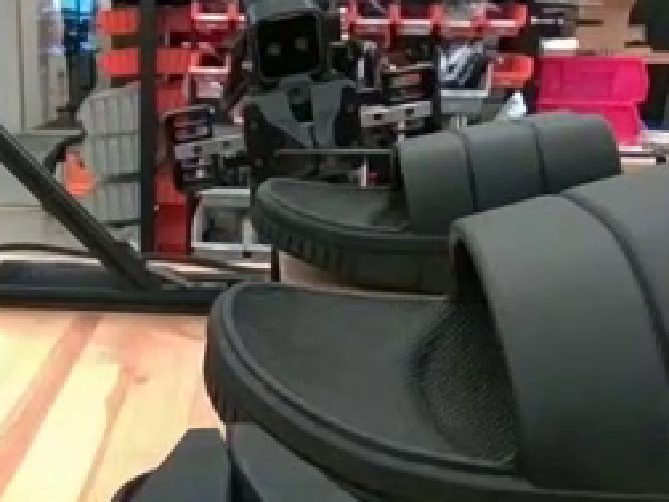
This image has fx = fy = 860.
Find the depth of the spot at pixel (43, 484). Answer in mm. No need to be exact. 455mm
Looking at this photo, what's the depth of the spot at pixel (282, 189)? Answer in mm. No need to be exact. 384mm
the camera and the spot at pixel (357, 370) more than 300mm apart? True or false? false
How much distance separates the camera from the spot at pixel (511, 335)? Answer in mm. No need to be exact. 168mm
